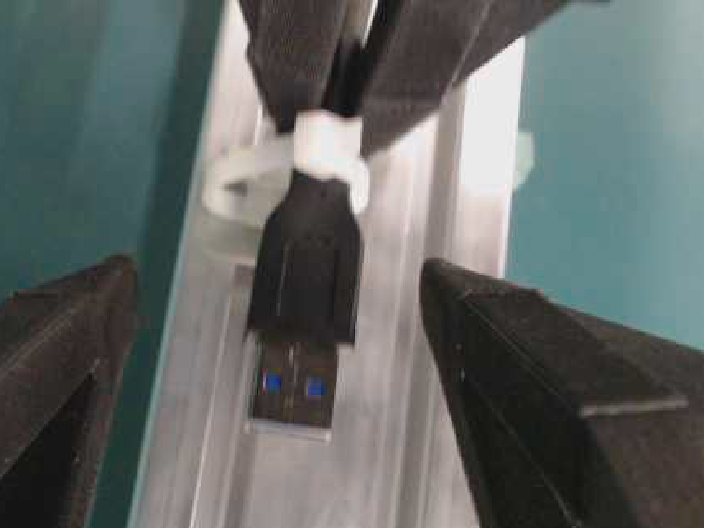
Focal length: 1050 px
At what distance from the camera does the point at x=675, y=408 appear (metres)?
Roughly 0.088 metres.

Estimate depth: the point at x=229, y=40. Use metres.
It's roughly 0.211 metres from the lens.

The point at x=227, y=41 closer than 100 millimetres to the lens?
nope

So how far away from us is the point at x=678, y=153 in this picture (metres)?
Its depth is about 0.234 metres.

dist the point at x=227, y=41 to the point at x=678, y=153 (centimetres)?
I get 10.2 centimetres.

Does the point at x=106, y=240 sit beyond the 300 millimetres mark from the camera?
nope

